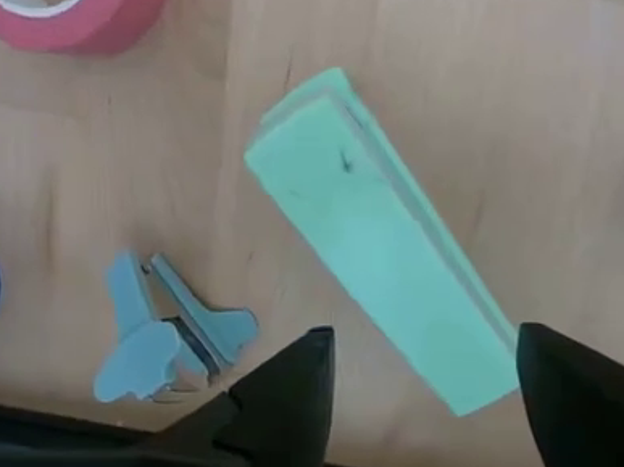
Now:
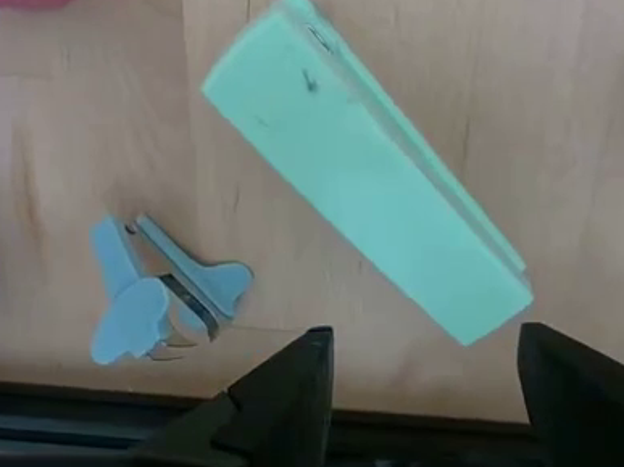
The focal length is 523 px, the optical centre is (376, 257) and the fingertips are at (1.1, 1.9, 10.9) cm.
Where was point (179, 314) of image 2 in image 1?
[185, 359]
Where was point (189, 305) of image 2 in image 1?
[193, 348]
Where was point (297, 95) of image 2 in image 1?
[331, 172]
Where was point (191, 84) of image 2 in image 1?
[224, 141]
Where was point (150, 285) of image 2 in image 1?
[164, 329]
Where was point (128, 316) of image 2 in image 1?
[136, 356]
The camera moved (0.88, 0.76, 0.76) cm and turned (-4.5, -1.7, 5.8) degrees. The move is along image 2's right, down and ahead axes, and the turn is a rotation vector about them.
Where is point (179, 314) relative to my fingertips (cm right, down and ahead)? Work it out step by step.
In image 1: (185, 359)
Lens distortion: small
With the camera's turn undone = (185, 359) rotated by (4.5, 1.7, -5.8) degrees = (214, 334)
Parallax in x = 214 - 179 = 35 px
Pixels from centre = 214 - 376 = -162 px
Depth = (focal length × move right - pixels from centre × move ahead) / parallax = (523 × 0.88 - (-162) × 0.76) / 35 = (460.24 - (-123.12)) / 35 = 583.36 / 35 = 16.7 cm
Right of the camera = (x - centre x) × depth / focal length = (179 - 376) × 16.7 / 523 = -6.3 cm
Down from the camera = (y - centre y) × depth / focal length = (314 - 257) × 16.7 / 523 = 1.8 cm
From the fingertips = (right, down, depth) - fingertips = (-6.3, 1.8, 16.7) - (1.1, 1.9, 10.9) = (-7.4, -0.1, 5.8) cm
If I closed now, would that point be between the fingertips? no
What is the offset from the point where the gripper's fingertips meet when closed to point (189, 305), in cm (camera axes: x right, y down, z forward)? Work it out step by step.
In image 1: (193, 348)
Lens distortion: small
With the camera's turn undone = (193, 348) rotated by (4.5, 1.7, -5.8) degrees = (220, 322)
Parallax in x = 220 - 189 = 31 px
Pixels from centre = 220 - 376 = -156 px
Depth = (focal length × move right - pixels from centre × move ahead) / parallax = (523 × 0.88 - (-156) × 0.76) / 31 = (460.24 - (-118.56)) / 31 = 578.8 / 31 = 18.7 cm
Right of the camera = (x - centre x) × depth / focal length = (189 - 376) × 18.7 / 523 = -6.7 cm
Down from the camera = (y - centre y) × depth / focal length = (305 - 257) × 18.7 / 523 = 1.7 cm
From the fingertips = (right, down, depth) - fingertips = (-6.7, 1.7, 18.7) - (1.1, 1.9, 10.9) = (-7.8, -0.2, 7.8) cm
If I closed now, would that point be between the fingertips? no
